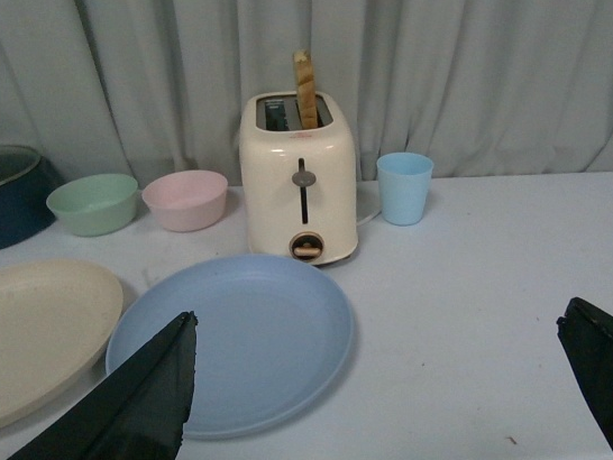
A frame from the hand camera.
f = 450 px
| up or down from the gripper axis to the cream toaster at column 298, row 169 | Down |
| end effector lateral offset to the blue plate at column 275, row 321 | Left: 6 centimetres |
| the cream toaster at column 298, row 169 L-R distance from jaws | Left: 4 centimetres |
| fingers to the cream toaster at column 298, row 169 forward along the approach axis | 35 centimetres |
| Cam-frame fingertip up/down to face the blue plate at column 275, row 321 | Down |
